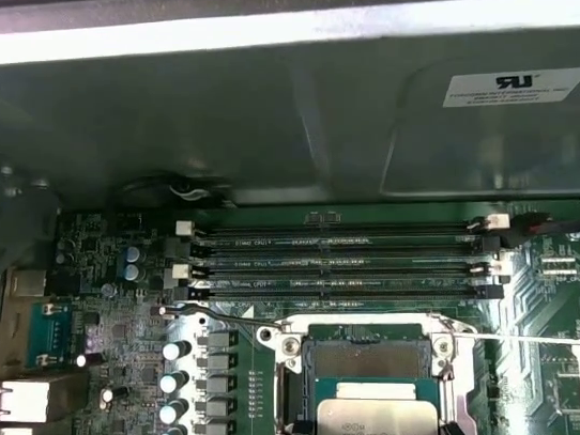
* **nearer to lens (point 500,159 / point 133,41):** Point 133,41.
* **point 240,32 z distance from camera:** 2.6 inches.
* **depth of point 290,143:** 5.5 inches.
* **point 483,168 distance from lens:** 6.3 inches.
